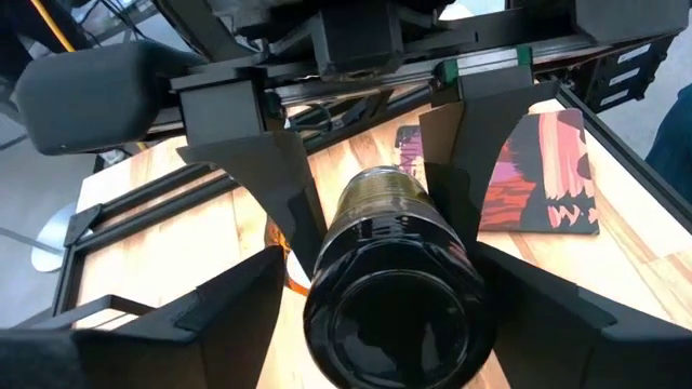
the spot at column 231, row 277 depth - 7.9 centimetres
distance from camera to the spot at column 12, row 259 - 181.6 centimetres
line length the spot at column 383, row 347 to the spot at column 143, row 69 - 9.1 centimetres
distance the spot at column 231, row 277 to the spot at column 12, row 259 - 247.5 centimetres
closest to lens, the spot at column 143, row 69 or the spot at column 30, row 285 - The spot at column 143, row 69
